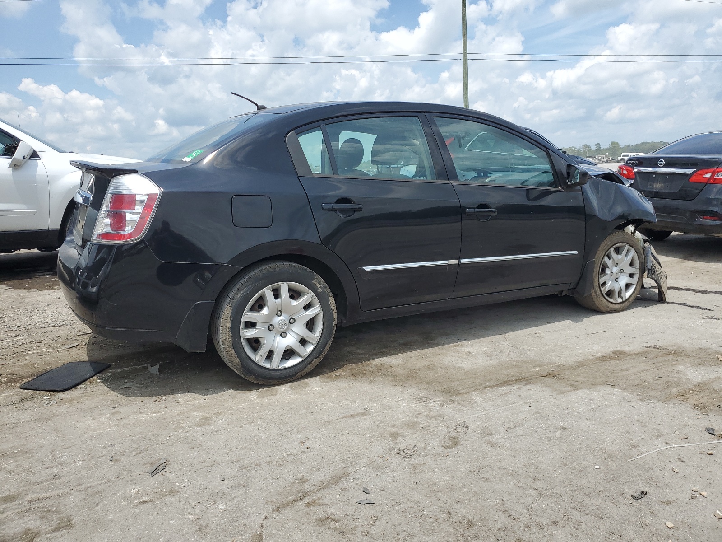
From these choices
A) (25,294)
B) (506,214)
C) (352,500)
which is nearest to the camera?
(352,500)

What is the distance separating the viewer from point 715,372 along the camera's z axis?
11.9 feet

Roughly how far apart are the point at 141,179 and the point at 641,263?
164 inches

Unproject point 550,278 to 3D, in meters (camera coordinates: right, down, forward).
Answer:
(1.50, 0.06, 4.61)

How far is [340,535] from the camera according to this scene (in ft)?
6.88

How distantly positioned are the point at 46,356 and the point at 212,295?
1.57 m

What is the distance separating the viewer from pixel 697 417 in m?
3.00

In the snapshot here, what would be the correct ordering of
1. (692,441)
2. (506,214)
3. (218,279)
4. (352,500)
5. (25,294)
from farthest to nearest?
(25,294)
(506,214)
(218,279)
(692,441)
(352,500)

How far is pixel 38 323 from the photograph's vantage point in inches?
186

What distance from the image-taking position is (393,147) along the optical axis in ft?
12.8

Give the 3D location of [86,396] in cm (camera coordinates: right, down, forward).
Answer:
(-156, 71, 332)

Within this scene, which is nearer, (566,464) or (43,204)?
(566,464)

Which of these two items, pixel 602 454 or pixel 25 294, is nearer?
pixel 602 454

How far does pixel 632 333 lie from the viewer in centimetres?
448

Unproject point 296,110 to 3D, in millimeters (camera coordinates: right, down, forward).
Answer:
(-414, -1026, 3736)

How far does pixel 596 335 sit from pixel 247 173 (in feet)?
9.44

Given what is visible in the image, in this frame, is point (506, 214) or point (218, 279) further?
point (506, 214)

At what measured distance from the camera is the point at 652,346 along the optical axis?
416cm

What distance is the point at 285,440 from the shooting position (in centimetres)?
279

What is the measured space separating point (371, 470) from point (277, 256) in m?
1.45

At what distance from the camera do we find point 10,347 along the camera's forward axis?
4.18m

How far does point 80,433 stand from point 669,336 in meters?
3.99

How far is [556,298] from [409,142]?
2.53m
